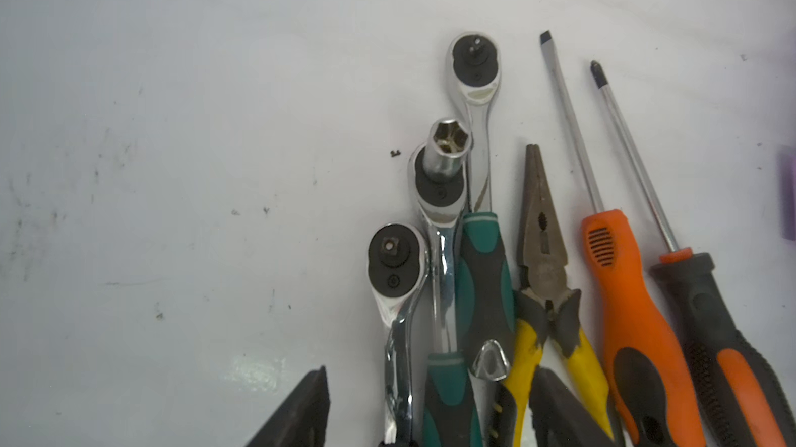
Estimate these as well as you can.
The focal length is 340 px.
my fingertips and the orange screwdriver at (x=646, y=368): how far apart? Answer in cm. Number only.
9.9
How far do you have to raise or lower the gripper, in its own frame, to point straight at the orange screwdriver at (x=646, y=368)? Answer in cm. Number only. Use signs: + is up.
-3.1
